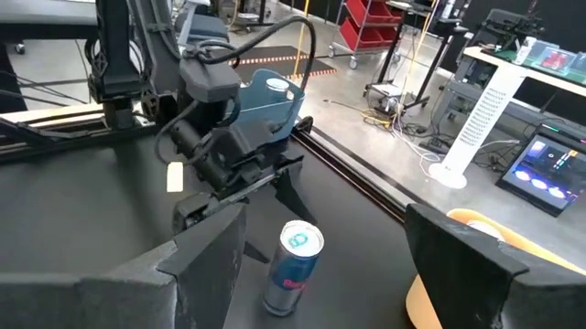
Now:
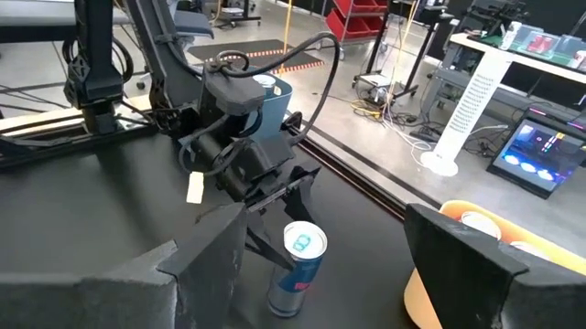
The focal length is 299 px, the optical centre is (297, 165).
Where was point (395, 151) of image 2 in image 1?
[403, 161]
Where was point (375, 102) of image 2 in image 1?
[386, 112]
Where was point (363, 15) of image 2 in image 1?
[377, 25]
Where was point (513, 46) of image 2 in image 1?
[527, 61]
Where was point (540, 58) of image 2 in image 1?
[555, 75]
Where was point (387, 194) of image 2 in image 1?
[393, 200]
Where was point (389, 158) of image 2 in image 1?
[397, 168]
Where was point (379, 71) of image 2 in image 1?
[391, 81]
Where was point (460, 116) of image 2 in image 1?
[470, 129]
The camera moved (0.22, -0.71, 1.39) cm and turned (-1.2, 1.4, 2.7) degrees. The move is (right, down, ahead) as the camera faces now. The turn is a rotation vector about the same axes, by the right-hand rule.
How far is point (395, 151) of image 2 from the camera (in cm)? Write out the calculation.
In image 1: (403, 161)
Lens distortion: small
Corrected for the turn = (403, 161) rotated by (1.2, -1.4, -2.7) degrees = (394, 150)
Disparity in x = 394 - 395 = -1 px, too small to triangulate
Estimated depth ≈ 243.0 cm
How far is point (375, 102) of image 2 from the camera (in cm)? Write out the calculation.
In image 1: (386, 112)
Lens distortion: small
Corrected for the turn = (386, 112) rotated by (1.2, -1.4, -2.7) degrees = (376, 102)
Disparity in x = 376 - 375 = 1 px, too small to triangulate
Estimated depth ≈ 306.3 cm
